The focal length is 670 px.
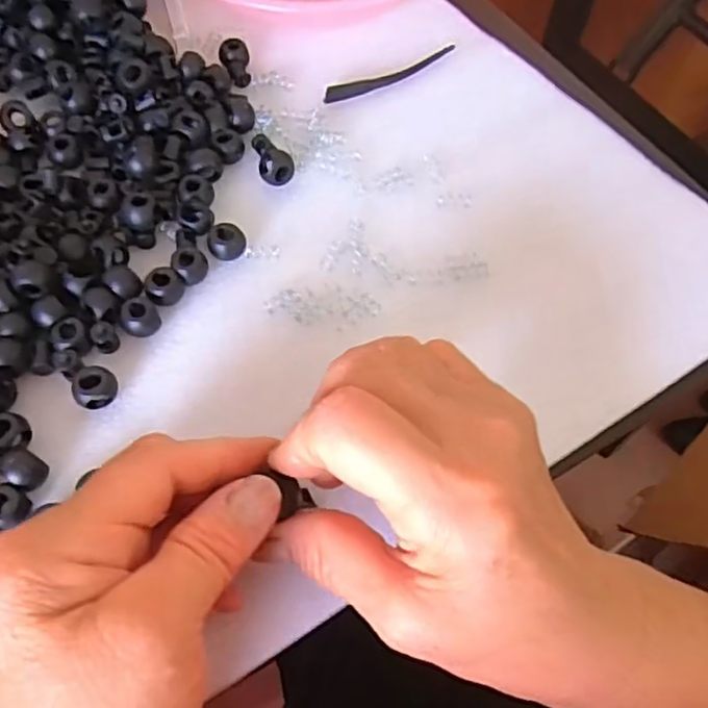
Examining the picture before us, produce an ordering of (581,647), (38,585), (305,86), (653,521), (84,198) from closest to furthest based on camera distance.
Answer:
(38,585) → (581,647) → (84,198) → (305,86) → (653,521)

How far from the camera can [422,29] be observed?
0.40m

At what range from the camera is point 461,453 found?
0.18 metres

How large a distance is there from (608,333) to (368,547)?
0.519ft

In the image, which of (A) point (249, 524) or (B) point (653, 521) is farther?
(B) point (653, 521)

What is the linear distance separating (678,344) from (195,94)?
0.27 meters

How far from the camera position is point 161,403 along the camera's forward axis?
0.29 meters

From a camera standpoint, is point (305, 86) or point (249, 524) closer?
point (249, 524)

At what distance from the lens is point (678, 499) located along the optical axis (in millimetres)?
491

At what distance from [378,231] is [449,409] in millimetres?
151

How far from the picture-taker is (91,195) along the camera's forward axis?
1.076 ft

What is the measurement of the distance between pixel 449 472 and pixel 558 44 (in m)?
0.71

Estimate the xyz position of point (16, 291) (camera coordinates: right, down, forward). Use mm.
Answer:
(-145, -27, 288)

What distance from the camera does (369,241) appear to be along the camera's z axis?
32.3 cm

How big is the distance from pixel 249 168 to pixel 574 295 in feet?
0.57

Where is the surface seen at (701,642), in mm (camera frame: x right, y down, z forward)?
(110, 91, 212)

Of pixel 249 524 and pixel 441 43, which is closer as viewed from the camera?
pixel 249 524

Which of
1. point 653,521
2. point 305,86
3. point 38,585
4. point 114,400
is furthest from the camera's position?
point 653,521

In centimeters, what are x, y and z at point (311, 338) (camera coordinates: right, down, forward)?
(-1.9, -0.7, 30.1)

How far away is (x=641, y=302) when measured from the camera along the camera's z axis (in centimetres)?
30.7

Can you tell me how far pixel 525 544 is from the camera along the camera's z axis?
0.18 meters

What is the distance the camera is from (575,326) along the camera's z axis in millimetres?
302

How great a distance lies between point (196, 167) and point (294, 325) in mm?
101
